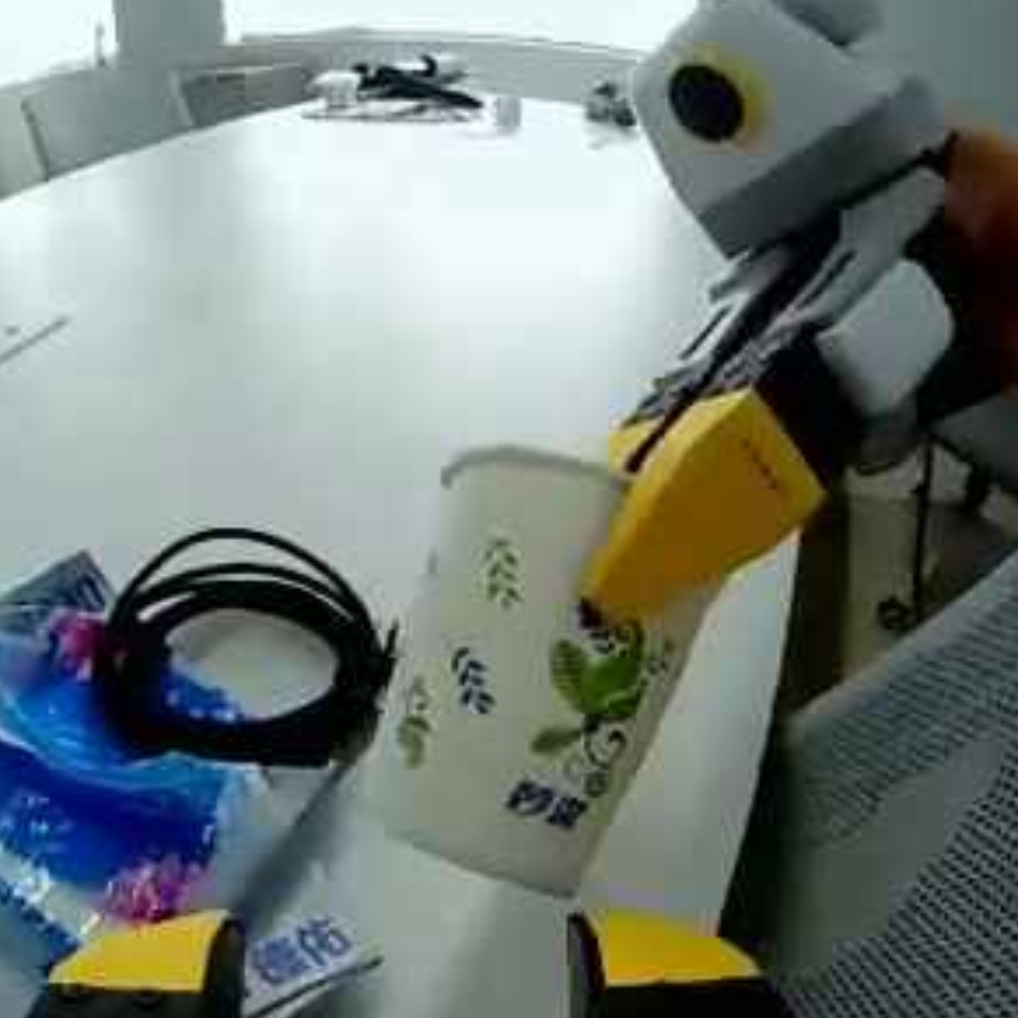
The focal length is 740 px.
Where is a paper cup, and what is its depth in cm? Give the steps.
Location: (519, 704)
Edges: (474, 870), (600, 462)
Span in pixels = √((600 - 474)² + (870 - 462)²) = 427 px
Real span ≈ 8.0 cm
Depth = focal length · real span / span in pixels = 740 · 8.0 / 427 = 13.9 cm
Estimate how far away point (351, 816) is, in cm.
24.2
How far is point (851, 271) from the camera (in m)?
0.123
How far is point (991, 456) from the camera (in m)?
1.039
